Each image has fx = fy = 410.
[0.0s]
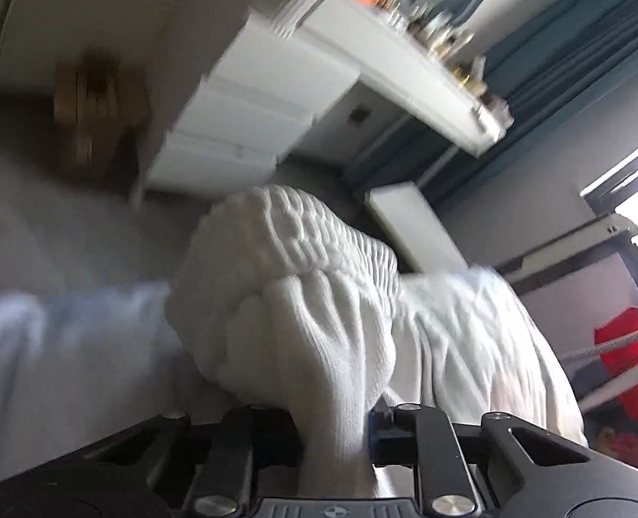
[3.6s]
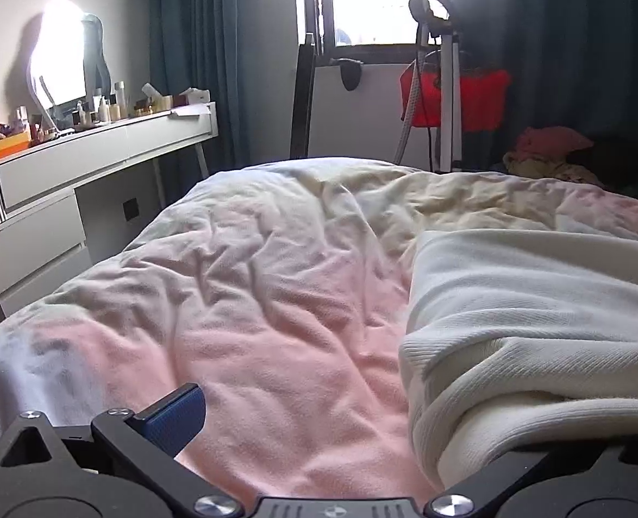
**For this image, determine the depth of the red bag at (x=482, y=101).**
1098 mm

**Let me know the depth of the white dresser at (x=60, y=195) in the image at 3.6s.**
965 mm

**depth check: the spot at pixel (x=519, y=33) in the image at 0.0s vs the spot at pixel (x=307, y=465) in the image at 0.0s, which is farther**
the spot at pixel (x=519, y=33) in the image at 0.0s

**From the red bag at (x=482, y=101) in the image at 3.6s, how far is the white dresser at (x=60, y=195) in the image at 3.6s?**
1258 mm

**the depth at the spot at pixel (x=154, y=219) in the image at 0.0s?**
1071 mm

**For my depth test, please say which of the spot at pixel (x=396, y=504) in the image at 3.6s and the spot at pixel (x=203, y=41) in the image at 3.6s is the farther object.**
the spot at pixel (x=203, y=41) in the image at 3.6s

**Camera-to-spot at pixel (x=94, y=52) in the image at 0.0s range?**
904 mm

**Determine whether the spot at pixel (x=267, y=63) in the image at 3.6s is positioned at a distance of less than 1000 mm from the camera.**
no

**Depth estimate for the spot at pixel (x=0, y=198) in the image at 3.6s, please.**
785 mm

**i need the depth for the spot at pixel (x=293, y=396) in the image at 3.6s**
226 mm

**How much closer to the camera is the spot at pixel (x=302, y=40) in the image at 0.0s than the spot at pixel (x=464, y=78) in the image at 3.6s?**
310 mm

